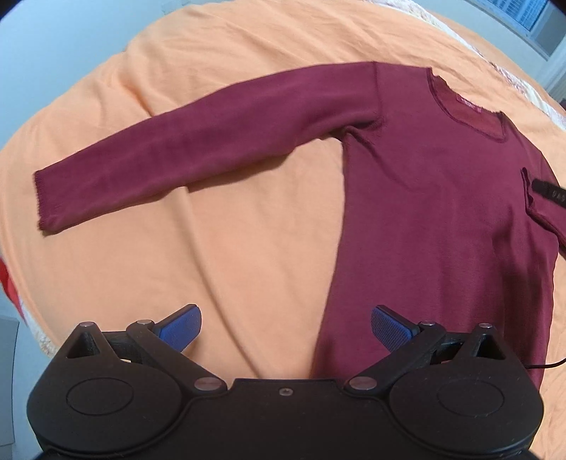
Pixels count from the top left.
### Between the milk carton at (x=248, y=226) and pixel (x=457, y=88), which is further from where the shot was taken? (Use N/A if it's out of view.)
N/A

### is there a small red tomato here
No.

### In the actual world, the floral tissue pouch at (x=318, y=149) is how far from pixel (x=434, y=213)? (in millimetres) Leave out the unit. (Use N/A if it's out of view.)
N/A

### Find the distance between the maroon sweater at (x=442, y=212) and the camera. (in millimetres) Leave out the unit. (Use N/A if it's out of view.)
280

